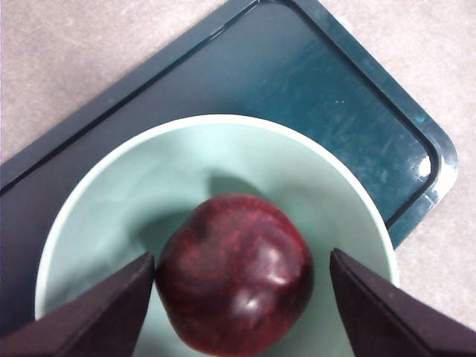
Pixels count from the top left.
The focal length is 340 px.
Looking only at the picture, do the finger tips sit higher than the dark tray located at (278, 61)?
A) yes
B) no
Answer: B
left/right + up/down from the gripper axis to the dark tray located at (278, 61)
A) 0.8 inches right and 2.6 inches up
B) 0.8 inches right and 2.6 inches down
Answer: A
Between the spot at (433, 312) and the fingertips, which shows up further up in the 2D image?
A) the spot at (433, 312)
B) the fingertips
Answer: B
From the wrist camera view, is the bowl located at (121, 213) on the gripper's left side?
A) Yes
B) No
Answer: A
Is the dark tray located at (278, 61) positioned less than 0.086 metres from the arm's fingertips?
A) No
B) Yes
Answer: A
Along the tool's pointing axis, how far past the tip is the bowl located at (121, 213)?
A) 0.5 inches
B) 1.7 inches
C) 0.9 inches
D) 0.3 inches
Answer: C
